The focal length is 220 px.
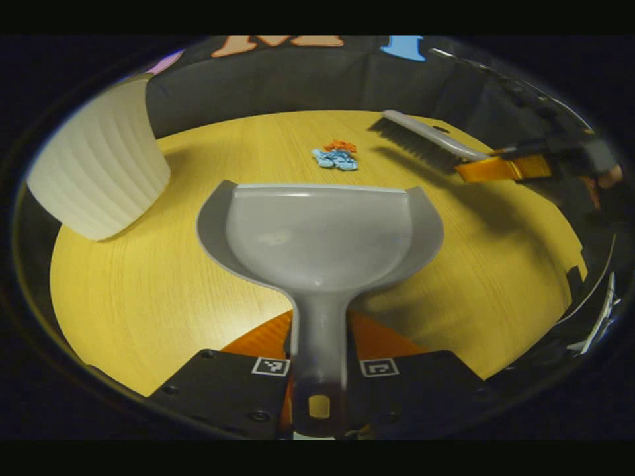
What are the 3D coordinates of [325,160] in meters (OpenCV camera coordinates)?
(0.010, -0.127, 0.284)

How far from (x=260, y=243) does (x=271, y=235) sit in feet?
0.046

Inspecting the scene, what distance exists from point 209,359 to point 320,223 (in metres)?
0.160

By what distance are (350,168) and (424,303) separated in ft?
0.724

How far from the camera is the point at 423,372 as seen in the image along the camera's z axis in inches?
2.34

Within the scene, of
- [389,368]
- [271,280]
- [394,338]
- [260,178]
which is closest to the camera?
[389,368]

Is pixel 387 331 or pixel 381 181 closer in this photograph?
pixel 387 331

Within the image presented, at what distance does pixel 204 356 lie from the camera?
72mm

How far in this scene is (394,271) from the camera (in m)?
0.160

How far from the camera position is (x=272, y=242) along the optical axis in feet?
0.619

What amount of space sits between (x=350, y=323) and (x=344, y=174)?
22.8cm

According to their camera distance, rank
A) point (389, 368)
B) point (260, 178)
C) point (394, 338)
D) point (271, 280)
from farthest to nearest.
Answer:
point (260, 178) → point (271, 280) → point (394, 338) → point (389, 368)

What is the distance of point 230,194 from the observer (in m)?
0.214

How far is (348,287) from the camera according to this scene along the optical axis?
0.160 metres

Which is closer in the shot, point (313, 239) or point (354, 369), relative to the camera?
point (354, 369)

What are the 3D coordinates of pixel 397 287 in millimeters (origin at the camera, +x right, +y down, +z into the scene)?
(74, 52, 177)

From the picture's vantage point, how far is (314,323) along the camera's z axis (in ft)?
0.385

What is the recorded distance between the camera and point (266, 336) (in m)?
0.104

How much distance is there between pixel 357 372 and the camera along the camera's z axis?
6.7 centimetres

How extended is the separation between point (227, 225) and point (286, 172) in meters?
0.133

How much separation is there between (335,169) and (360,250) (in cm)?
16.3

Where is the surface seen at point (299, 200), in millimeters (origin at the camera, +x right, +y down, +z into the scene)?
(-19, -44, 216)

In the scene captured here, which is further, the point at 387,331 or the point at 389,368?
the point at 387,331
